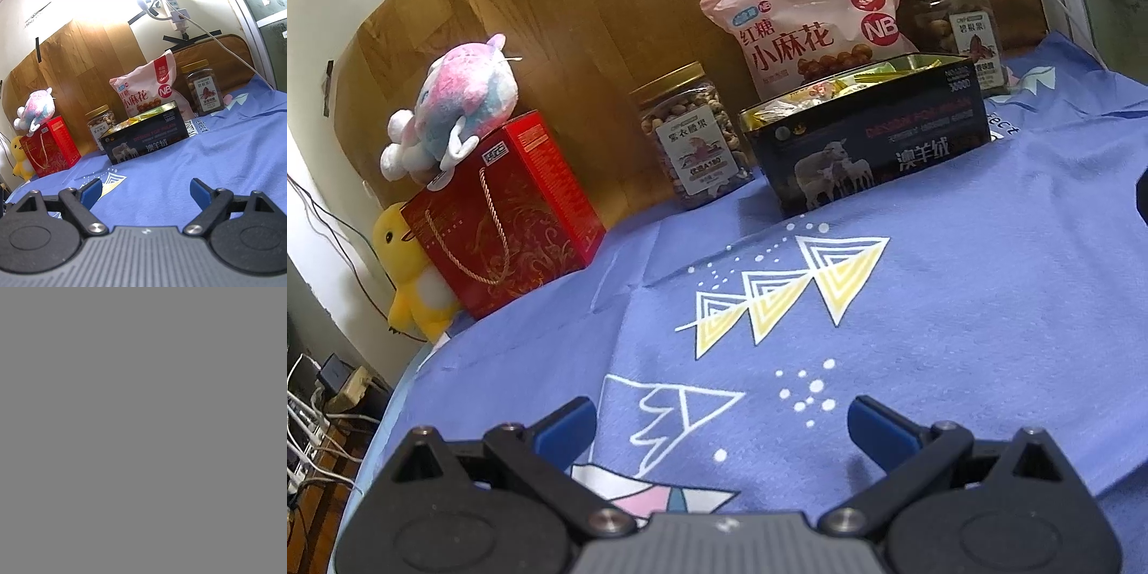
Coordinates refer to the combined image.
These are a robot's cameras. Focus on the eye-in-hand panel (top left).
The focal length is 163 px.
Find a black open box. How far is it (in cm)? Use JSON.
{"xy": [145, 139], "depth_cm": 37.3}
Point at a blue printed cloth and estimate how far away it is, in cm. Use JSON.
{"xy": [238, 154], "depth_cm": 22.8}
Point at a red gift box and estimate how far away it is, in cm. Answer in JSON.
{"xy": [50, 146], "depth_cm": 53.5}
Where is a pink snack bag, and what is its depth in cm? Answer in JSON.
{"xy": [147, 88], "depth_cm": 49.5}
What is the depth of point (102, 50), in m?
0.522
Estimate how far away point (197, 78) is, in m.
0.442
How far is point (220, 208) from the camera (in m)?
0.067
